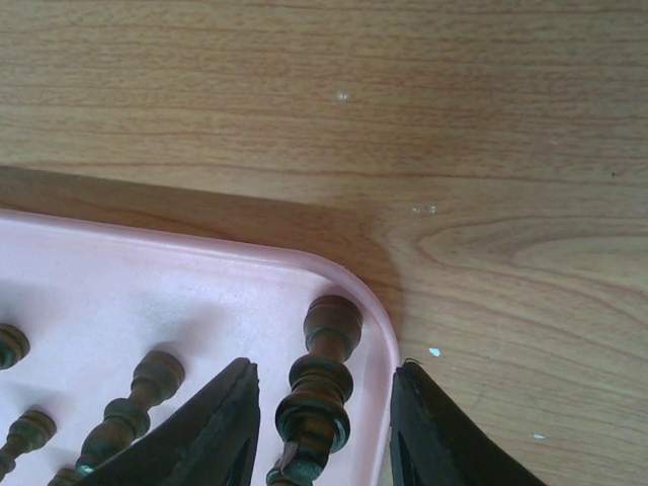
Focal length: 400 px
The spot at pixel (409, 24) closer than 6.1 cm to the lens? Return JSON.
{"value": false}

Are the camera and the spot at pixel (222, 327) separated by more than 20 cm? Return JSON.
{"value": false}

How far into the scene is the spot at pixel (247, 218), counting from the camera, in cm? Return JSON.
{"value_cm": 12.1}

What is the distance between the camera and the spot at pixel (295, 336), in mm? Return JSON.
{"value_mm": 131}

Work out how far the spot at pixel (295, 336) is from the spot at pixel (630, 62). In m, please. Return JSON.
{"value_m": 0.115}

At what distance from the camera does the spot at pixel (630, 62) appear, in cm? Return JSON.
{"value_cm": 9.1}

